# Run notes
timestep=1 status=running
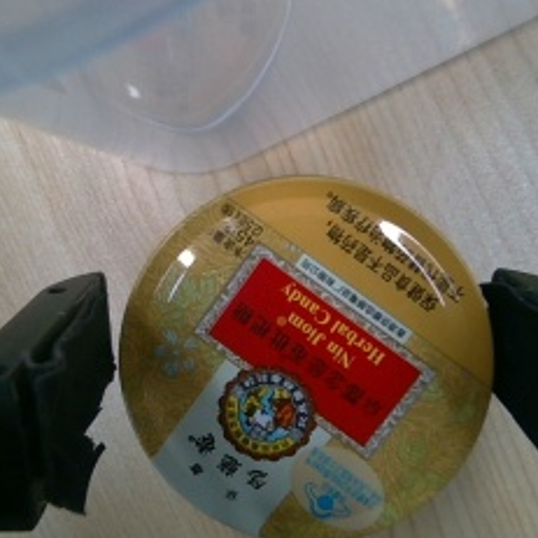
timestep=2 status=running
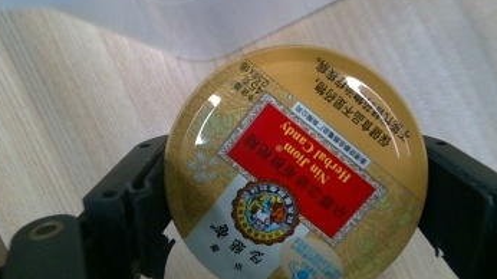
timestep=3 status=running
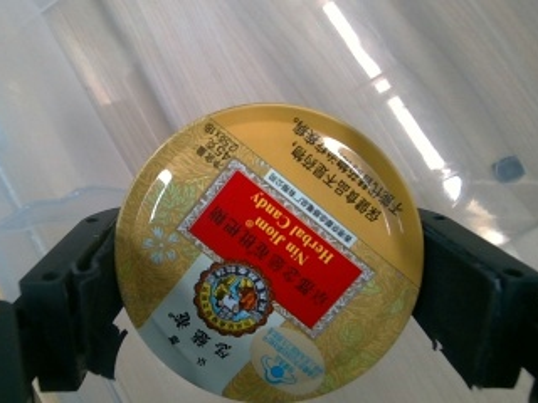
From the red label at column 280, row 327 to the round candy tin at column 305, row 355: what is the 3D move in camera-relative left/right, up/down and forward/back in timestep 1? right by 0.5 centimetres, then down by 0.5 centimetres, then back by 0.0 centimetres
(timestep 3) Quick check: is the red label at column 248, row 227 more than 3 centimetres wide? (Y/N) N
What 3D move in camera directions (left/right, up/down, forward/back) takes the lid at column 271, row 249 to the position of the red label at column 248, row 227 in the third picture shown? left by 0.5 centimetres, then up by 0.4 centimetres, then back by 0.0 centimetres
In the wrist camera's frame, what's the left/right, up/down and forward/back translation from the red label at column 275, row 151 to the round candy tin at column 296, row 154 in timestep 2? right by 0.5 centimetres, then down by 0.1 centimetres, then back by 0.0 centimetres
